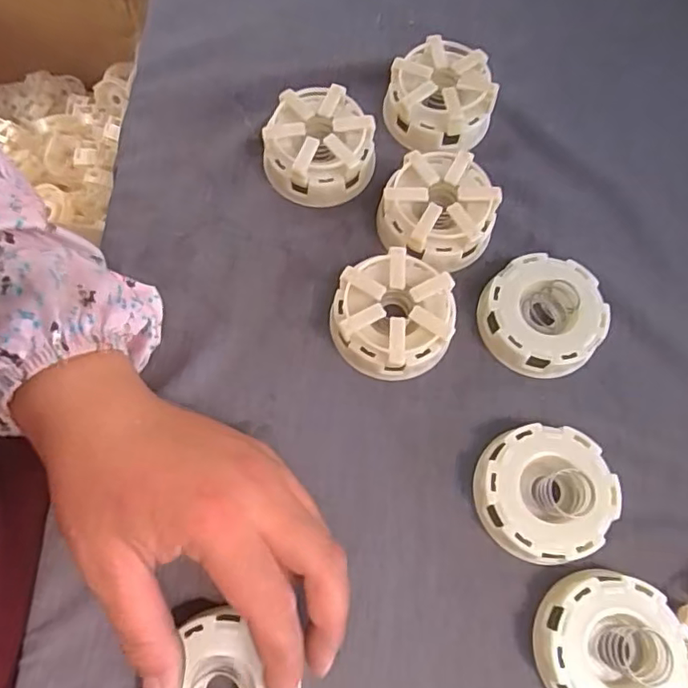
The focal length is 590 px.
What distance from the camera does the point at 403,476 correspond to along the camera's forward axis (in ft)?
0.996

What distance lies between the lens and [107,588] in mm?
229

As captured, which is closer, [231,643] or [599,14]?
[231,643]

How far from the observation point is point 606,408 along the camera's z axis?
12.23 inches

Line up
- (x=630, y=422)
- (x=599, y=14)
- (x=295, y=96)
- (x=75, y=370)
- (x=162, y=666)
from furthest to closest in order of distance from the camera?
(x=599, y=14)
(x=295, y=96)
(x=630, y=422)
(x=75, y=370)
(x=162, y=666)

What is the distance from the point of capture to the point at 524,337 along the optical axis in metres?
0.309

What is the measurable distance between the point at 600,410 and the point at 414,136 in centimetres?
19.3

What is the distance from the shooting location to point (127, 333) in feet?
0.977

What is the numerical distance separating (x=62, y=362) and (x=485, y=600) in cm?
22.4

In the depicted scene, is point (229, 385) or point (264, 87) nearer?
point (229, 385)

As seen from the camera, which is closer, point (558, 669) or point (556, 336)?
point (558, 669)

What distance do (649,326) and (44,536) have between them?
1.112 feet

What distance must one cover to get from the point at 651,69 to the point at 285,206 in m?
0.264

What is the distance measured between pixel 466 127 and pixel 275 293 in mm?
151

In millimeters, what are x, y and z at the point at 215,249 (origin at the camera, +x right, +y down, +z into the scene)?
(-75, -55, 343)

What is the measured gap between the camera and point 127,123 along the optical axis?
0.367 meters

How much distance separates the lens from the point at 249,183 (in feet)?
1.174

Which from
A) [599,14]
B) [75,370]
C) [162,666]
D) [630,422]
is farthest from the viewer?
[599,14]

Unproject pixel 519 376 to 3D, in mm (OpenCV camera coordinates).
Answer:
(96, 18, 321)

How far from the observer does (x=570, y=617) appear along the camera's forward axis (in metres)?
0.265

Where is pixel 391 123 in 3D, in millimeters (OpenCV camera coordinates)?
(30, -137, 364)

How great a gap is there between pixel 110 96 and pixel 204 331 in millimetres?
858

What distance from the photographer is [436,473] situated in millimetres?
304
